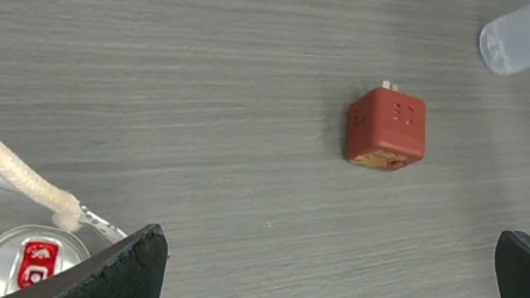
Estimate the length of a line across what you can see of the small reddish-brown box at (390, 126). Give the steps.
Real size ≈ 7.1 cm
Edge pixels: (348, 125), (424, 127)
Apparent size = √((424 − 348)² + (127 − 125)²) = 76 px
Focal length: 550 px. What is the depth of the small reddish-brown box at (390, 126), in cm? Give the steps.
Distance from the camera = focal length × real size / apparent size = 550 × 7.1 / 76 = 51.4 cm
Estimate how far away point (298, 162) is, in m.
0.492
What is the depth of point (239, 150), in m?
0.468
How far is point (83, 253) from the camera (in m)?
0.273
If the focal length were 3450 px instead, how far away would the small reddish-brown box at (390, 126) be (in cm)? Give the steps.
Distance from the camera = focal length × real size / apparent size = 3450 × 7.1 / 76 = 322.3 cm
